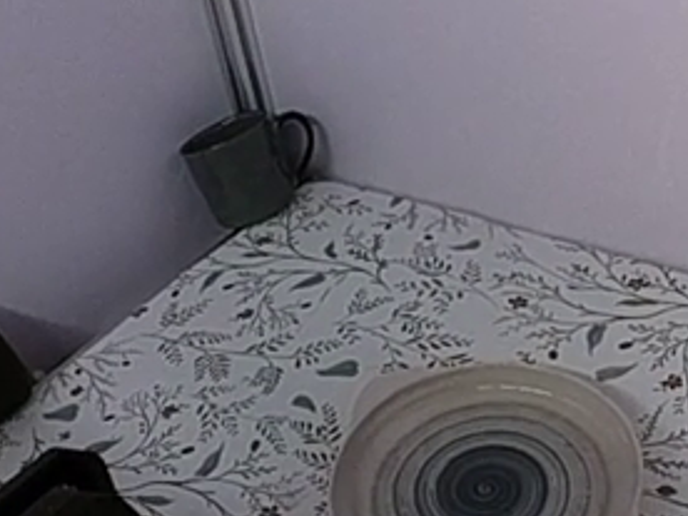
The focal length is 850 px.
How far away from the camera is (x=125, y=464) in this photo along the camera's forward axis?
1.901 feet

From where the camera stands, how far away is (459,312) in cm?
63.8

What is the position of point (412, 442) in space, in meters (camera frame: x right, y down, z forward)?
(0.042, 0.116, 0.525)

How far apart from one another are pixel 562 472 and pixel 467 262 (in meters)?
0.245

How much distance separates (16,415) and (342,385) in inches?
10.88

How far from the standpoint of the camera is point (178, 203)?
838 millimetres

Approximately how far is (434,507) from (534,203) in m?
0.305

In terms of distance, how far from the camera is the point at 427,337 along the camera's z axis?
2.044 feet

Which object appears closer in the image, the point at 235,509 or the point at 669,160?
the point at 235,509

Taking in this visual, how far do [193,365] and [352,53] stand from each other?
304mm

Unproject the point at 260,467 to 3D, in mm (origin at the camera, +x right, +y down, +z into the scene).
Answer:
(-57, 138, 553)

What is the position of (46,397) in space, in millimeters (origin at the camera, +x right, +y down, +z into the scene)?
(-246, 111, 664)

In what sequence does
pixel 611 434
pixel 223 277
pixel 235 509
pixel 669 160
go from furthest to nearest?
pixel 223 277, pixel 669 160, pixel 235 509, pixel 611 434

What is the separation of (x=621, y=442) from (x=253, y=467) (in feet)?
0.788

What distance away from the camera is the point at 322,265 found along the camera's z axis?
730 mm

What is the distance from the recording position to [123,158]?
0.777 metres

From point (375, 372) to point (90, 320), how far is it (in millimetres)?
326

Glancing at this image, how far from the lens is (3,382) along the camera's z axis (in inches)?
25.28

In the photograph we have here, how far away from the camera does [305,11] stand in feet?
2.467

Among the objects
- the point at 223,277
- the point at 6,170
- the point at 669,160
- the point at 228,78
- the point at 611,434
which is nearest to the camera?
the point at 611,434

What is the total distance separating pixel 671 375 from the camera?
1.748ft

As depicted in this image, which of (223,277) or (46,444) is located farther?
(223,277)
